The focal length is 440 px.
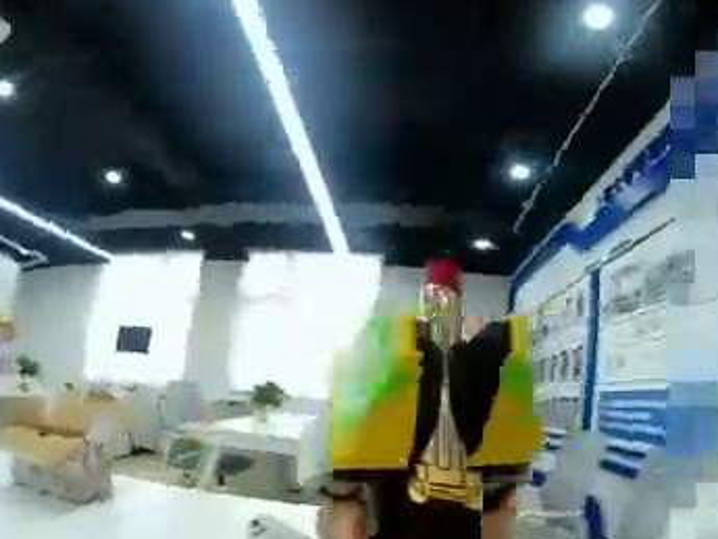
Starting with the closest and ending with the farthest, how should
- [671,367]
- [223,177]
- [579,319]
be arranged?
[671,367], [579,319], [223,177]

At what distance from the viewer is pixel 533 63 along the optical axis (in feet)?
7.730

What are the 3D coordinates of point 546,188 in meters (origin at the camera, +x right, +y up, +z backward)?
(1.605, 0.783, -3.612)

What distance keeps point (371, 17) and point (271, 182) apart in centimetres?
218.4

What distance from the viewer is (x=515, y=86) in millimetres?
2592

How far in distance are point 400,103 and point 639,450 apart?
8.611 ft

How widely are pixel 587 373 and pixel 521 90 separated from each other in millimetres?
1919

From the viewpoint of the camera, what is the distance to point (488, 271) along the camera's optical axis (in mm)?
5265

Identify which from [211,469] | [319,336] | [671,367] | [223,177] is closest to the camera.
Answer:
[671,367]

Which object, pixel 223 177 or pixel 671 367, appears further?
pixel 223 177

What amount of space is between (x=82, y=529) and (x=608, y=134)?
3416 millimetres

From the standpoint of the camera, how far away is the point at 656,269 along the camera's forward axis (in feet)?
6.072

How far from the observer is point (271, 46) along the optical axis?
2007 mm

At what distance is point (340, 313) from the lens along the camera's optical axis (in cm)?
509.9

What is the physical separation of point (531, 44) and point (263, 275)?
3.967 metres

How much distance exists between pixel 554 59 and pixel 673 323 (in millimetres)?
1695

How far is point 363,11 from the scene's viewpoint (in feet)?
7.169

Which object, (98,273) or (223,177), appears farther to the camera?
(98,273)

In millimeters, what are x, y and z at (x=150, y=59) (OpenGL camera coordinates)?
(-1428, 1474, -2472)

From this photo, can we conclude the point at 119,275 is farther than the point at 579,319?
Yes

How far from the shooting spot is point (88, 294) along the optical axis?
5.232 m

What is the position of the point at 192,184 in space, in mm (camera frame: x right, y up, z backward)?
(-1681, 919, -4167)

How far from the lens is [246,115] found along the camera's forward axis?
10.438 feet
